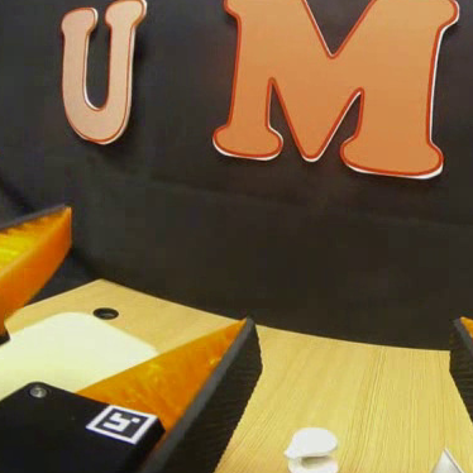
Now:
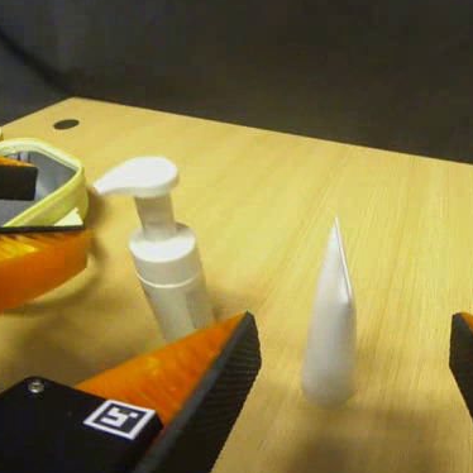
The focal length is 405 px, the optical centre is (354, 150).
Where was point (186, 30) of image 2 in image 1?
[233, 251]
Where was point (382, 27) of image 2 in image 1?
[419, 262]
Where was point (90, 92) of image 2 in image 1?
[123, 280]
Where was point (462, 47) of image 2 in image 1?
out of view
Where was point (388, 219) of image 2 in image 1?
[436, 418]
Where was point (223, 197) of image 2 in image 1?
[294, 410]
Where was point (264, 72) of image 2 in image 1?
[310, 294]
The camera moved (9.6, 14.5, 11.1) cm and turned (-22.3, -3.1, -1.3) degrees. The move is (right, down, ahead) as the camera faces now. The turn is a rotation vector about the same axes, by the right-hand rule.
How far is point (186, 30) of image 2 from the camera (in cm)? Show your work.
Same point in image 1: (233, 251)
Lens distortion: too large to triangulate
Depth by eye ≈ 58.7 cm
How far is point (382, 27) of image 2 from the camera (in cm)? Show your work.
Same point in image 1: (419, 262)
Lens distortion: too large to triangulate
Depth by eye ≈ 52.2 cm
